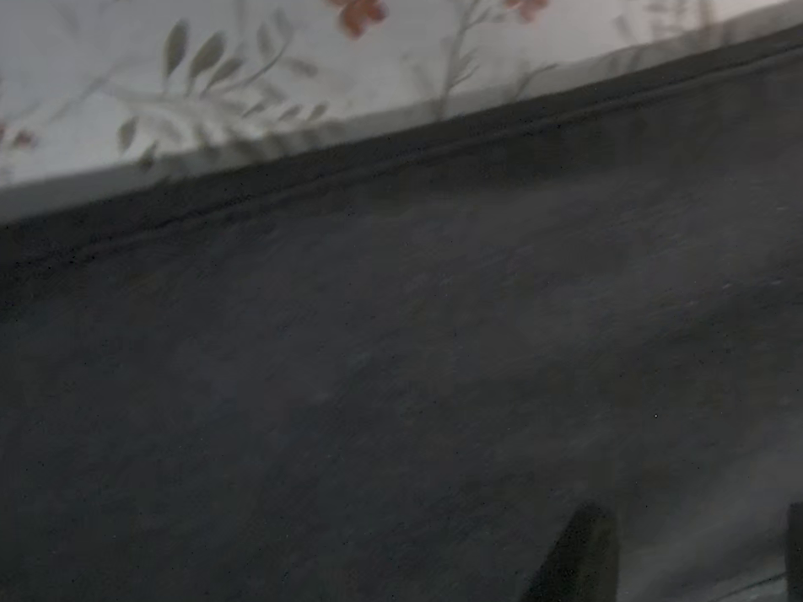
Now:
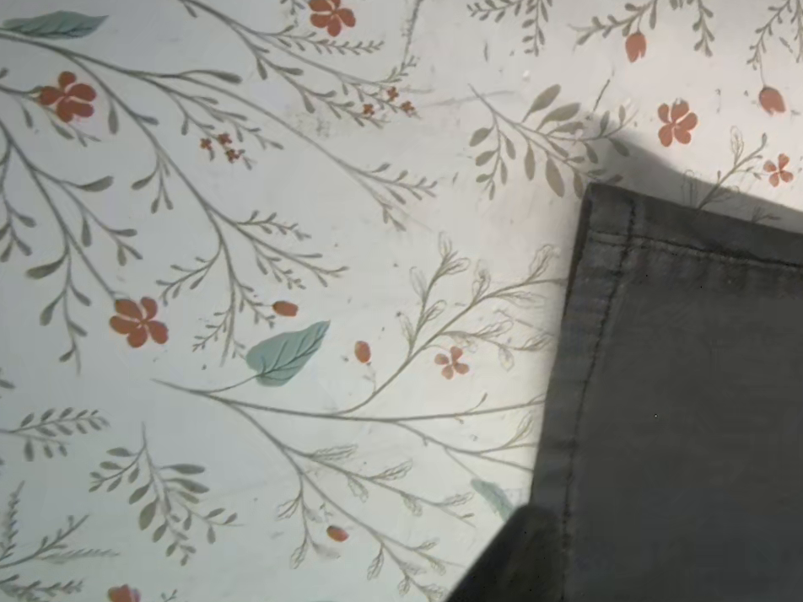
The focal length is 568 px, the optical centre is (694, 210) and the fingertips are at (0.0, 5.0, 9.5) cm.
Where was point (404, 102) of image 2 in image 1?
[17, 134]
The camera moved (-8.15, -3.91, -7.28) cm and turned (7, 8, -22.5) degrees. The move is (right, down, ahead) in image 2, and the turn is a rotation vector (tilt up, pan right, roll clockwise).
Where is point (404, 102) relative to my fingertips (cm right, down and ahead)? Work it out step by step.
In image 1: (17, 134)
Lens distortion: small
With the camera's turn undone = (17, 134) rotated by (-7, -8, 22.5) degrees = (-89, -113)
Parallax in x = -89 - 404 = -493 px
Pixels from centre = -89 - 694 = -783 px
Depth = (focal length * move right - pixels from centre * move ahead) / parallax = (568 * (-8.15) - (-783) * (-7.28)) / (-493) = (-4629.2 - 5700.24) / (-493) = -10329.44 / (-493) = 21.0 cm
Right of the camera: about -10.8 cm
Down from the camera: about -3.7 cm
Offset = (right, down, depth) - fingertips = (-10.8, -3.7, 21.0) - (0.0, 5.0, 9.5) = (-10.8, -8.7, 11.5) cm
Would the fingertips close on that exact spot? no
